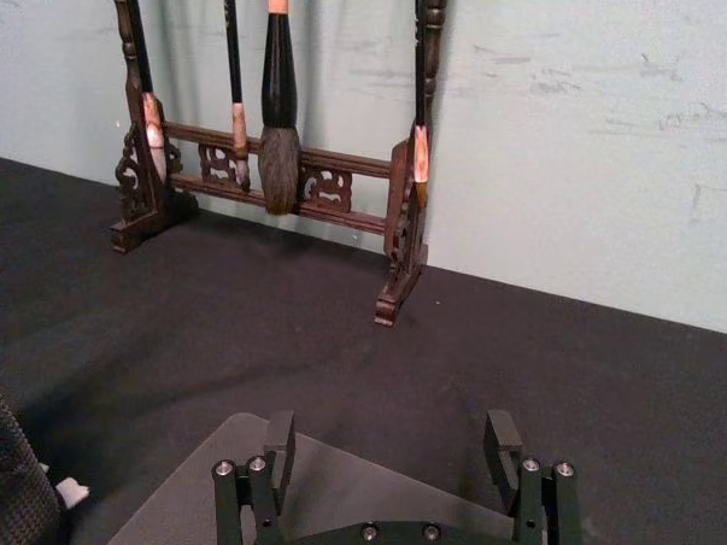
Prompt: In this picture, how far from the camera is the spot at 92,257 (centimetres)? Tell me briefly.
Response: Around 41.7 cm.

Prompt: The spot at 163,199 or the spot at 434,505, farther from camera? Tell me briefly.
Response: The farther one is the spot at 163,199.

Prompt: How far does the spot at 287,47 lie from the point of view of this shot (centimetres)? Tell me briefly.
Response: Maybe 31.7 cm.

Prompt: Can you tell how far the spot at 602,159 is from the camera (centimetres)? Tell me briefly.
Response: I'd say 33.2 cm.

Prompt: At what distance from the camera does the spot at 570,337 appear (centimetres)? Tell me briefly.
Response: Roughly 34.4 cm.

